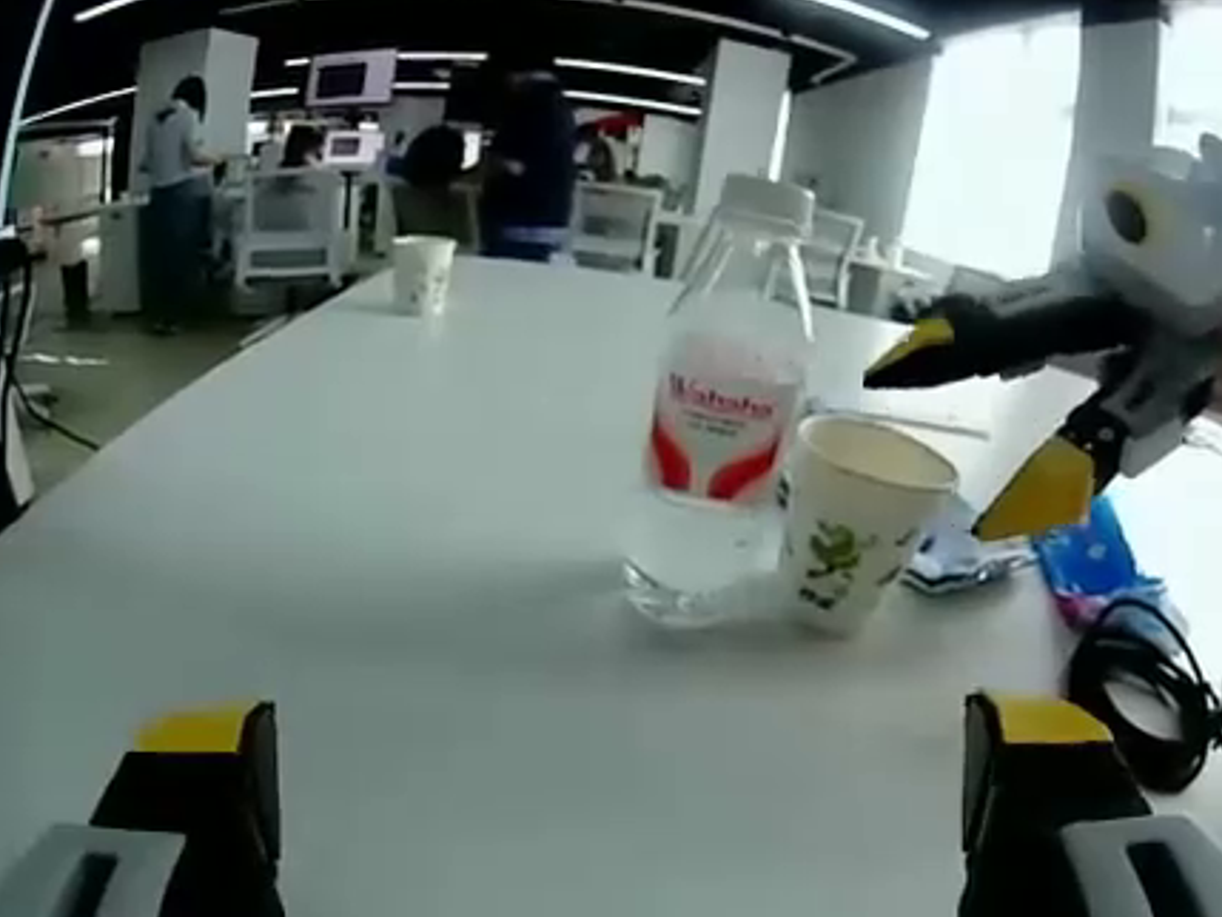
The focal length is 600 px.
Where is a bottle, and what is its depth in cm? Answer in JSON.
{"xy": [736, 348], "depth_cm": 19.3}
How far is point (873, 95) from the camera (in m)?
4.250
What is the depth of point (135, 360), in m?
2.275
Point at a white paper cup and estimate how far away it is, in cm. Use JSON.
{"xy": [870, 482], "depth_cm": 21.2}
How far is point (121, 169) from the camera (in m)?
3.406
